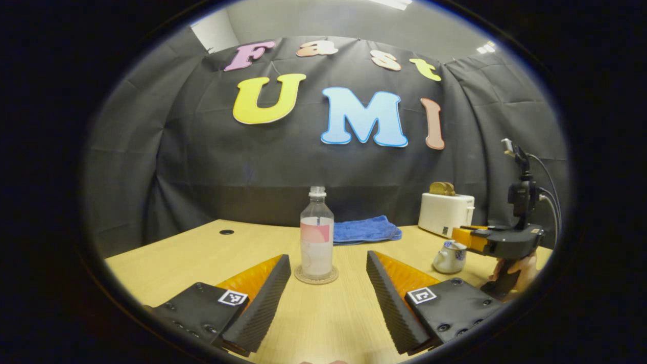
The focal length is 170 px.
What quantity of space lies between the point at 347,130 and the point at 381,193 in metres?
0.33

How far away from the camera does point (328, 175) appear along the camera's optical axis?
0.65 m

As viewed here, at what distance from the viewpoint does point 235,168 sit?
2.110 ft

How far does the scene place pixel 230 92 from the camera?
64.7 centimetres

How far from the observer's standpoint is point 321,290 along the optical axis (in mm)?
258

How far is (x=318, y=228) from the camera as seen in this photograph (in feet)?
0.94

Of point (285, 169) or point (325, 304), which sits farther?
point (285, 169)

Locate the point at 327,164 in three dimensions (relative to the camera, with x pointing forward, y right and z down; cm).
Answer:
(65.0, 1.6, -7.9)

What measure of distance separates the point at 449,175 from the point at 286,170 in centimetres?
82.1

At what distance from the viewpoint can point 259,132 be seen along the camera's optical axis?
646mm

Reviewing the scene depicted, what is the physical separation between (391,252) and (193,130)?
3.523 feet

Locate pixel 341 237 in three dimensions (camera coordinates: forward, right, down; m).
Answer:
(0.517, 0.060, 0.210)

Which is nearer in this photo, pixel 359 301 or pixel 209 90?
pixel 359 301

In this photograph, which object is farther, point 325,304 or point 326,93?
point 326,93

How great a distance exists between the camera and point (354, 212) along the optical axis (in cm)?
67.0

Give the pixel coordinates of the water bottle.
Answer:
(316,235)

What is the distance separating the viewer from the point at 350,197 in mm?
658

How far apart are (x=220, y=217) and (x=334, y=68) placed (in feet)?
3.43
